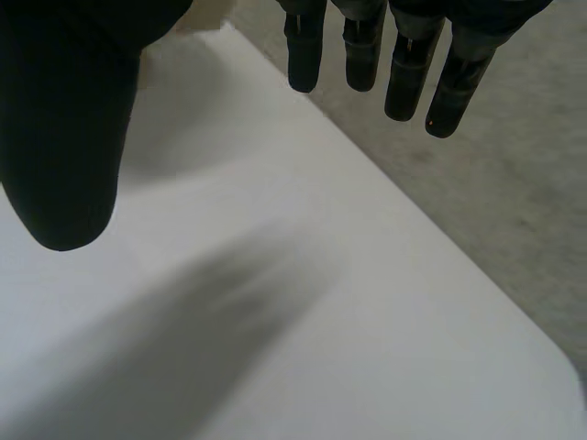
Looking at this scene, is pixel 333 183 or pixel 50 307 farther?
pixel 333 183

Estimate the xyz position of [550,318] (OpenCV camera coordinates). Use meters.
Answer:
(0.449, 0.175, 0.617)

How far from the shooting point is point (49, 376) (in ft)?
0.638

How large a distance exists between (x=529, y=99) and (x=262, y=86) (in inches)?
17.01

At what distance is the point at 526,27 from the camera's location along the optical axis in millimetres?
532

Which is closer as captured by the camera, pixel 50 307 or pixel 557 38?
pixel 50 307

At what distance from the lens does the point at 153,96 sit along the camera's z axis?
0.426m

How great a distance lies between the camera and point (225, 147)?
1.444 ft

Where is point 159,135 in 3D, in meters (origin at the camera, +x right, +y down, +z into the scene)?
(-0.139, -0.087, 0.383)

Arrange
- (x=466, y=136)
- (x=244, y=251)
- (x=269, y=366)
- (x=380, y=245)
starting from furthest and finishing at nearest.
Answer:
(x=466, y=136)
(x=380, y=245)
(x=244, y=251)
(x=269, y=366)

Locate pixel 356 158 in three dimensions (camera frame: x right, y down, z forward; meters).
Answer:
(0.122, -0.109, 0.671)

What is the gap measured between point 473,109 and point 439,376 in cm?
43.5

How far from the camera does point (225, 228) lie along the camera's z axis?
34.3cm

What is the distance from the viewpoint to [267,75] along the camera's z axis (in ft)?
2.282

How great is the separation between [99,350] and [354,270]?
10.79 inches

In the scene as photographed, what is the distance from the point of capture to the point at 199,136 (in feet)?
1.393

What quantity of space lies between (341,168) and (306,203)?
167 millimetres

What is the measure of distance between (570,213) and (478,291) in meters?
0.187

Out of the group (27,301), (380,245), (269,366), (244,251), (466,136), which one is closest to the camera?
(27,301)

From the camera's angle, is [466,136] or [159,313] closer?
[159,313]

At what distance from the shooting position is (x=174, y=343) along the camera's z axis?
243 mm

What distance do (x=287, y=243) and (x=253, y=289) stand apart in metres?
0.080

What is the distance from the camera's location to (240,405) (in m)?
0.242
